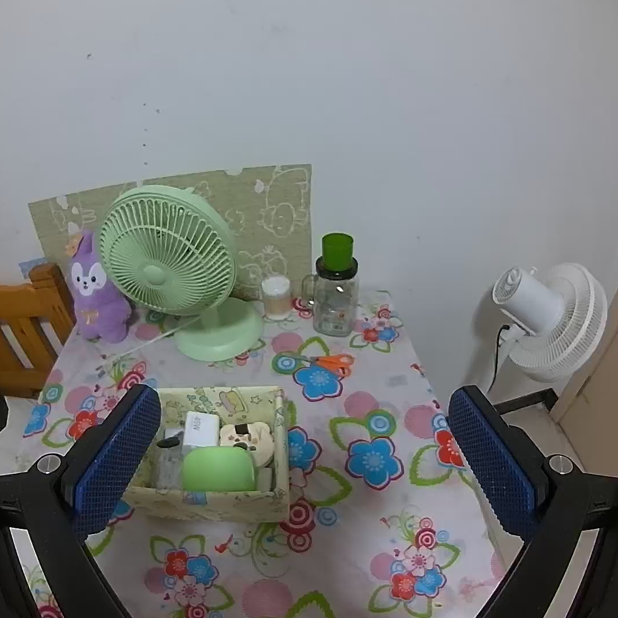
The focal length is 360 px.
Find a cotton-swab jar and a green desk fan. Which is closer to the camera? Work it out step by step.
Cotton-swab jar: at (276, 297), depth: about 66.9 cm
Green desk fan: at (175, 263), depth: about 44.4 cm
Compare the depths: 44.4 < 66.9
Answer: green desk fan
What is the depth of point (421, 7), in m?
0.452
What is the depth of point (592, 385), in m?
0.968
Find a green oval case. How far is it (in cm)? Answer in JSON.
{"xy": [218, 469], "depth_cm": 36.9}
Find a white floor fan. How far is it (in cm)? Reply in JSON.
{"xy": [548, 317], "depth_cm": 63.9}
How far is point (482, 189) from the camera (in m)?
0.674
